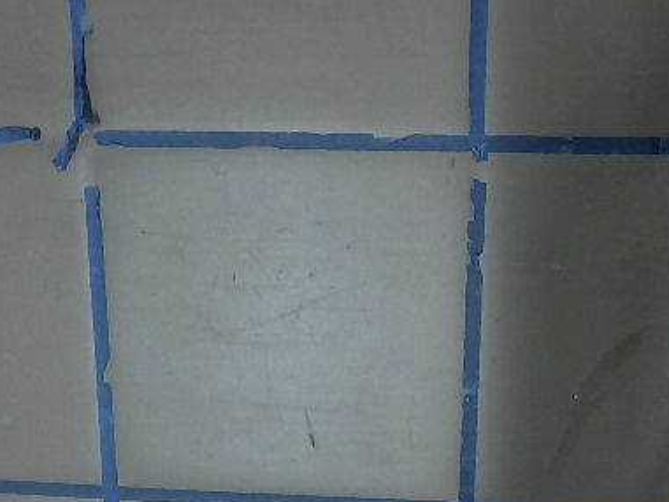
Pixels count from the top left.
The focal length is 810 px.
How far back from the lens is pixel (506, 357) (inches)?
Estimated at 19.9 inches.

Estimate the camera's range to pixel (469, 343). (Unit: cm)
I'd say 50.6 centimeters.

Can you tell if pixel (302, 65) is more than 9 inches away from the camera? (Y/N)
Y.

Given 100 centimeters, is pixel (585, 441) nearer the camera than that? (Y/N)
Y.

